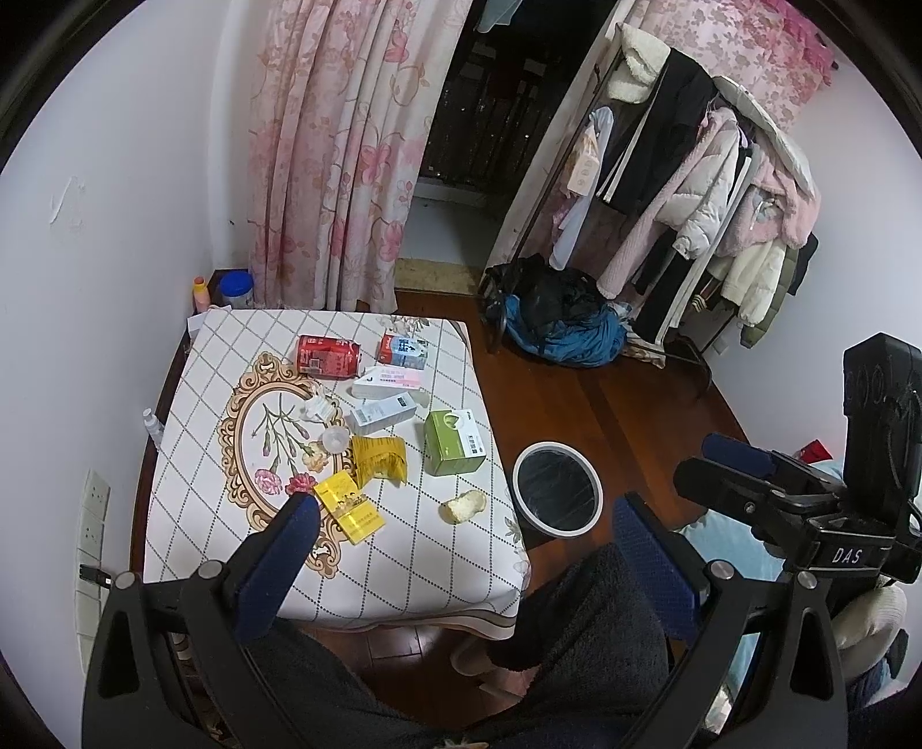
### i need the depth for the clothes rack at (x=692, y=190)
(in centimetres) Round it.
Estimated at 86 centimetres.

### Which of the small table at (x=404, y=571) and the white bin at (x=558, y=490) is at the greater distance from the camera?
The farther one is the white bin.

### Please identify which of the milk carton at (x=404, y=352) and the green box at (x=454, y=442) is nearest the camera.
The green box, I think.

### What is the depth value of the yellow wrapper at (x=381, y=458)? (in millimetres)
Approximately 461 millimetres.

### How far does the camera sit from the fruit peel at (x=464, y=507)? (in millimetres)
485 millimetres or so.

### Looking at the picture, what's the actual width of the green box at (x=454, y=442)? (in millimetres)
83 millimetres wide.

